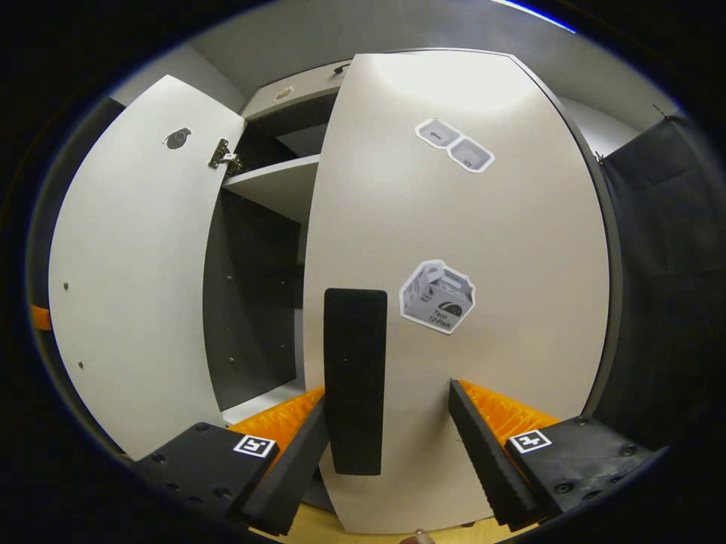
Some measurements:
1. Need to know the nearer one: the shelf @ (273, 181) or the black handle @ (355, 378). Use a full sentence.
Between the shelf @ (273, 181) and the black handle @ (355, 378), the one that comes first in depth is the black handle.
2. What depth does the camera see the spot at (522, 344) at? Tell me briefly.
The depth of the spot at (522, 344) is 5.2 inches.
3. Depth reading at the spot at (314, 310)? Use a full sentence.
The distance from the camera to the spot at (314, 310) is 6.3 inches.
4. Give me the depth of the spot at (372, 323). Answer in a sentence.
The camera's distance to the spot at (372, 323) comes out to 4.9 inches.
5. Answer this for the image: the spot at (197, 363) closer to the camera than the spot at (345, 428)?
No.
